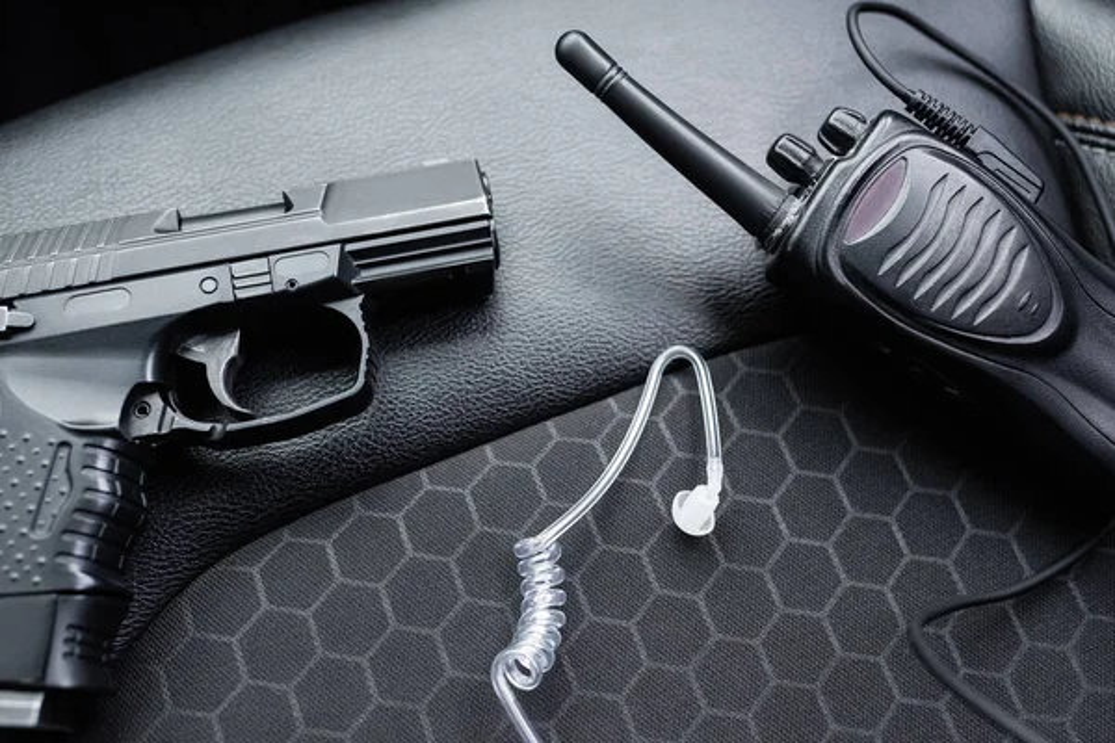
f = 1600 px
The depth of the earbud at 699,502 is 43.7 cm.
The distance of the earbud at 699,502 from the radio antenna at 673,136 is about 10.3 cm.
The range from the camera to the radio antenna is 44.8 cm.
